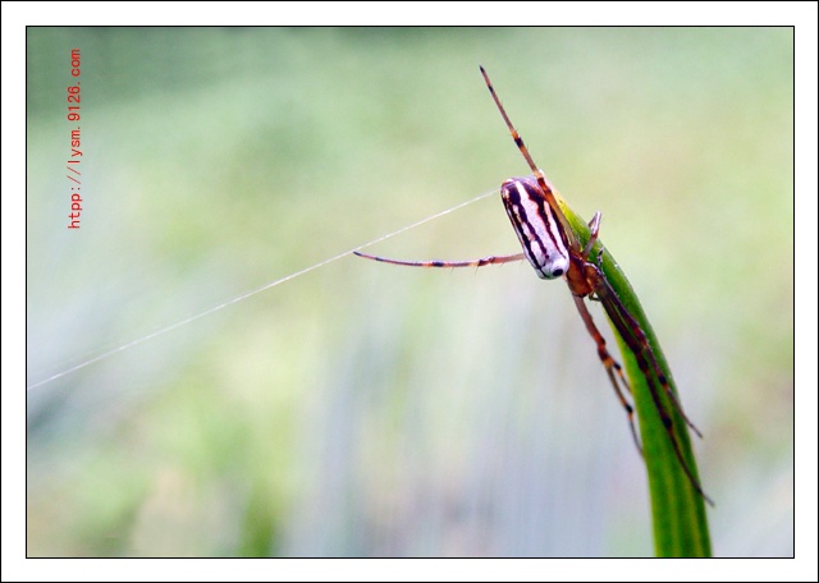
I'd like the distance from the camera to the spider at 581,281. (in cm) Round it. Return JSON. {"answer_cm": 10}
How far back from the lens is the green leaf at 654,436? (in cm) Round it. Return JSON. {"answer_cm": 8}
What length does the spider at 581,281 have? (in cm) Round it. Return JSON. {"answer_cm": 4}
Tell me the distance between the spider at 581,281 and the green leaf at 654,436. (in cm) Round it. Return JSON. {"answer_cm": 2}
